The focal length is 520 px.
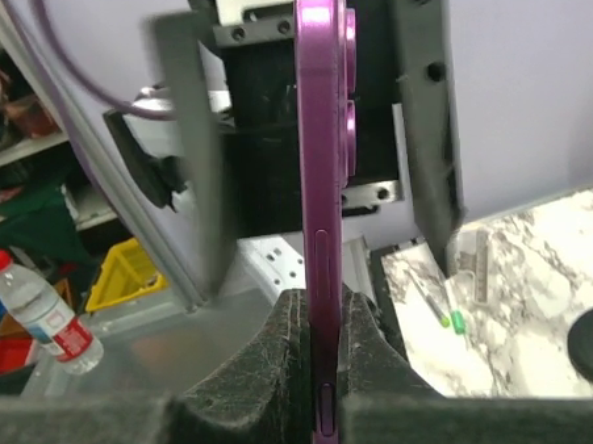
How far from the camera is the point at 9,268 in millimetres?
756

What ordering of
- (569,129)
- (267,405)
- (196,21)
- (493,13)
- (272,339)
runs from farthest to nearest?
(569,129)
(493,13)
(196,21)
(272,339)
(267,405)

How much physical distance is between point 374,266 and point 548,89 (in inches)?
14.38

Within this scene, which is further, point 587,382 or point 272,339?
point 587,382

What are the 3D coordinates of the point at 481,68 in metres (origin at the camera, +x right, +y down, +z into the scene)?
(0.260, -0.215, 0.704)

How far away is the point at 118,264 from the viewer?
273.1 centimetres

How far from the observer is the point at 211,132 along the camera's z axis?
19.5cm

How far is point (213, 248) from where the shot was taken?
169mm

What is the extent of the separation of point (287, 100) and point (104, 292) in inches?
99.25

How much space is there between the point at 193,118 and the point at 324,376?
0.116m

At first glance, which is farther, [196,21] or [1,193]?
[1,193]

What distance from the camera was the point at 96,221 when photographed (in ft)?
8.188

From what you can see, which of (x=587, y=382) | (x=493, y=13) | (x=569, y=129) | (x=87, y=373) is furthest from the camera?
(x=87, y=373)

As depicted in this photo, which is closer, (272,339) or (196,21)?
(272,339)

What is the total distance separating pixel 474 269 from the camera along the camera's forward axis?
0.685 meters

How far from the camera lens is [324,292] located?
0.111 m

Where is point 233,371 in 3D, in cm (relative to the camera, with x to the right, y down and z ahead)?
(-1.1, 2.6, 8.9)

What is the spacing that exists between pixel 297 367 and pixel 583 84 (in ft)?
2.551

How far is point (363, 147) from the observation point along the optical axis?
0.245m

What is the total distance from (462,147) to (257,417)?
0.763 m

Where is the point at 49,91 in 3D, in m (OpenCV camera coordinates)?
(-0.314, -0.167, 0.694)

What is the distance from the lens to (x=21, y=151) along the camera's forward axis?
7.484 feet
